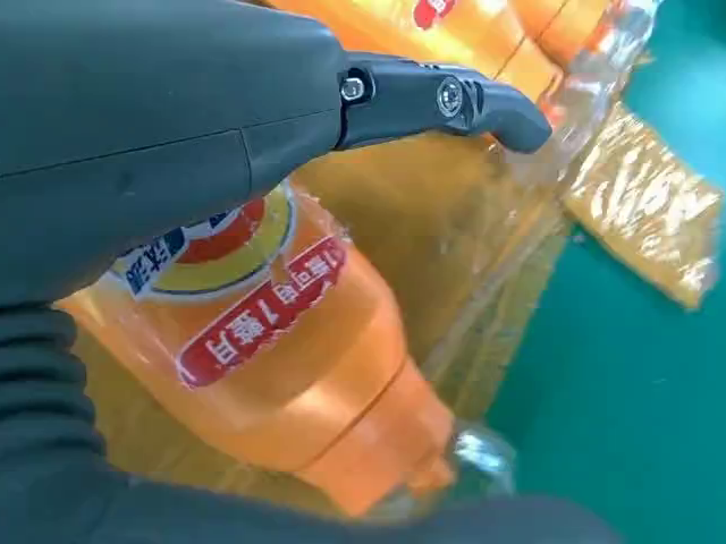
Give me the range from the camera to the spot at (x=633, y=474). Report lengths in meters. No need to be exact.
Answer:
0.20 m
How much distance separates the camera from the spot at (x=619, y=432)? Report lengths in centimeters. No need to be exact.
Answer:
20 cm
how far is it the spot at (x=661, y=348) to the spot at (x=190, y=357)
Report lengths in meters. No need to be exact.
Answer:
0.22 m
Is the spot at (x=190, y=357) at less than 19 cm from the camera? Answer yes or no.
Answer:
yes
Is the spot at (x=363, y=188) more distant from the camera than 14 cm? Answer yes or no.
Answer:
yes
